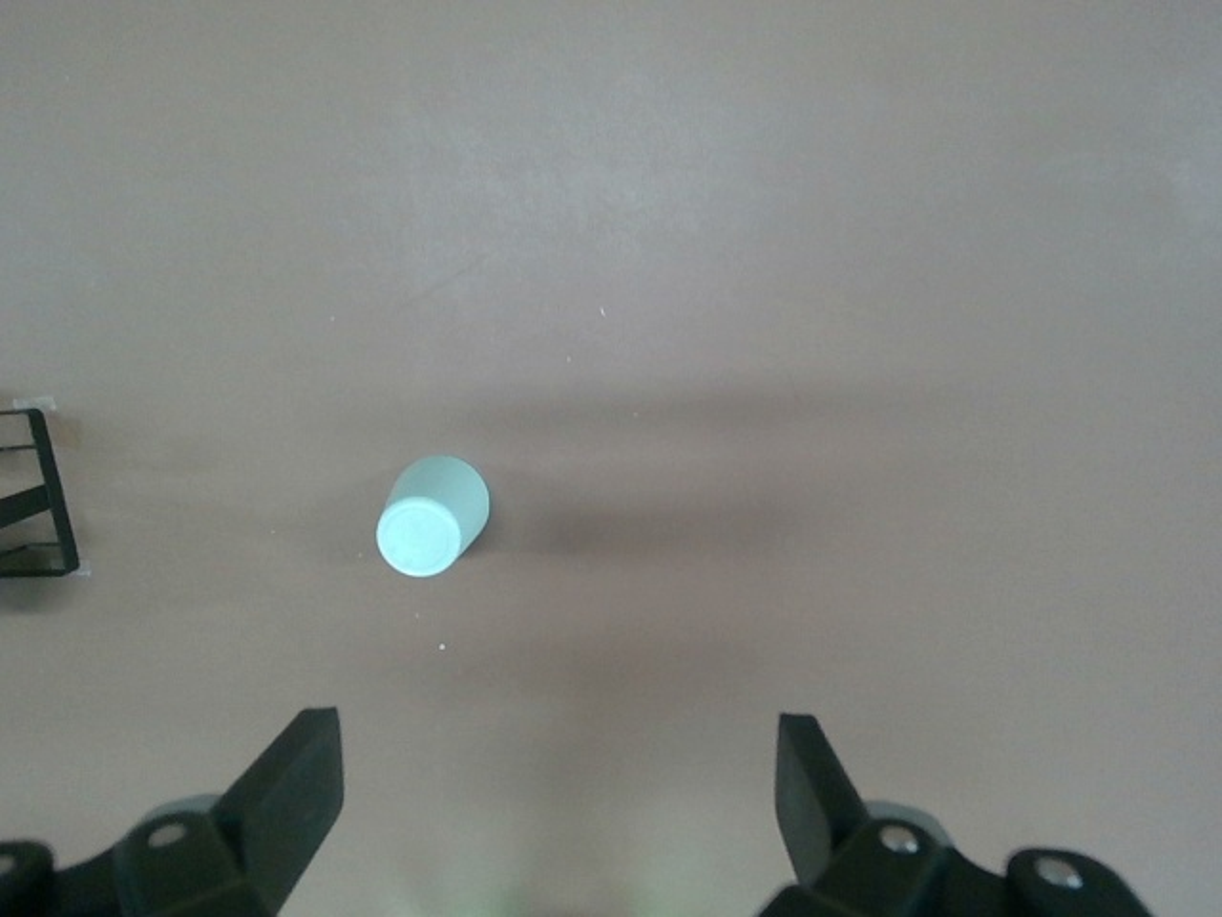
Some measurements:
> Not the length, the width: how wide is the light blue cup (centimetres)? Number only.
6.5
